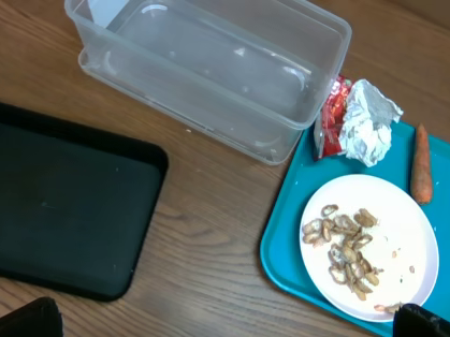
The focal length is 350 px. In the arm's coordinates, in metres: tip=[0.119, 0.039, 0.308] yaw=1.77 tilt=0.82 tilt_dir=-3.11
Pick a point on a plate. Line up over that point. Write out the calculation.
Plate: pixel (401, 251)
Where the gripper would land: (174, 320)
Offset right in the picture ≈ 0.283 m
Offset up in the picture ≈ 0.088 m
Picture right, in the arm's axes = (cos(yaw), sin(yaw)) = (cos(1.77), sin(1.77)) = (-0.198, 0.980)
Picture up, in the arm's axes = (-sin(yaw), cos(yaw)) = (-0.980, -0.198)
Move = offset right × picture right + offset up × picture up = 0.283 × (-0.198, 0.980) + 0.088 × (-0.980, -0.198) = (-0.142, 0.260) m
Target = tip + move = (0.119, 0.039) + (-0.142, 0.260) = (-0.023, 0.299) m
Distance to move = √((-0.142)² + 0.260²) = 0.296 m
Lined up already (within 0.02 m)? 0.296 ≥ 0.02, so no
